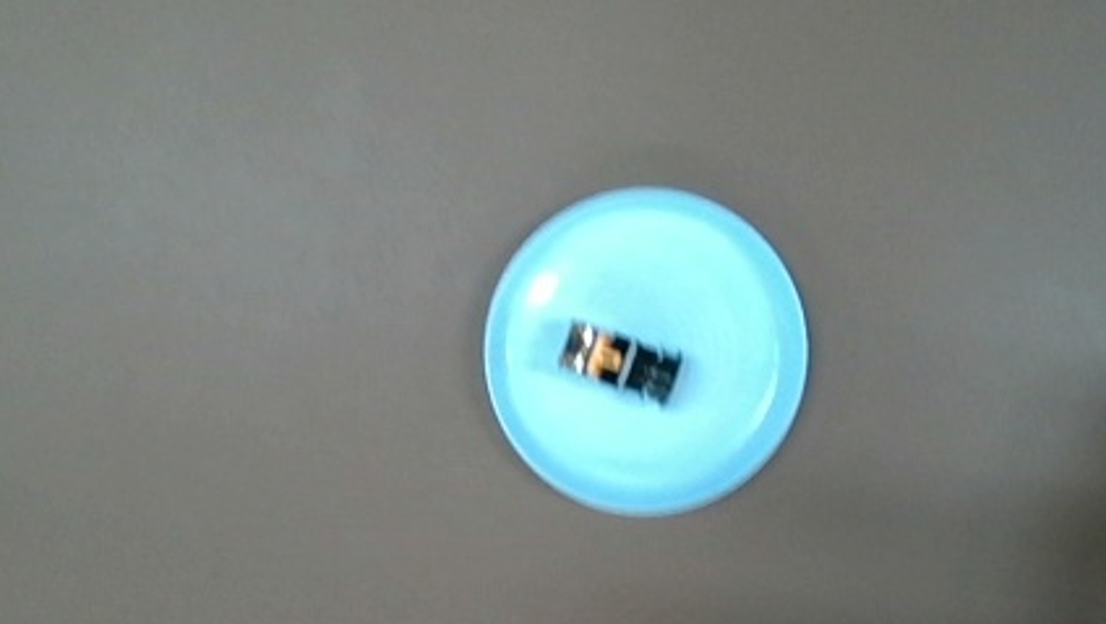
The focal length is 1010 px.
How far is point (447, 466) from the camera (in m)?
0.622
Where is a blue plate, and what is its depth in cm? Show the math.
Location: (658, 267)
Endpoints: (646, 189), (646, 515)
Span in the image = 515 − 189 = 326 px
Physical span ≈ 19.0 cm
Depth = focal length × physical span ÷ span in the image = 1010 × 19.0 ÷ 326 = 58.9 cm
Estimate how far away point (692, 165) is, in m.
0.593
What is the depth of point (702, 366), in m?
0.597
